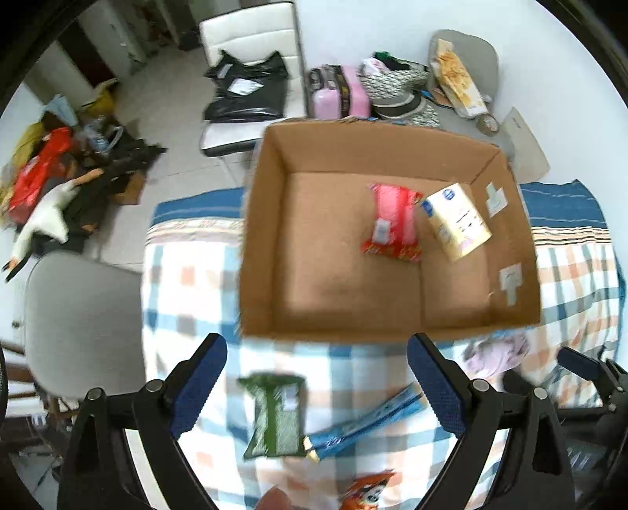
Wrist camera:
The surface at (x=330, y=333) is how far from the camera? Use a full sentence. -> The depth of the surface at (x=330, y=333) is 29.7 centimetres.
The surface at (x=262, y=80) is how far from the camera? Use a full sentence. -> The depth of the surface at (x=262, y=80) is 76.0 centimetres.
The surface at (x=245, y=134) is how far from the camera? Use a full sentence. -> The depth of the surface at (x=245, y=134) is 78.3 centimetres.
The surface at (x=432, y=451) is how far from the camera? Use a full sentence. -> The depth of the surface at (x=432, y=451) is 24.3 centimetres.
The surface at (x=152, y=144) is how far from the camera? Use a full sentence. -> The depth of the surface at (x=152, y=144) is 140.4 centimetres.
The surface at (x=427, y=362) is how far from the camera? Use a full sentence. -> The depth of the surface at (x=427, y=362) is 8.5 centimetres.
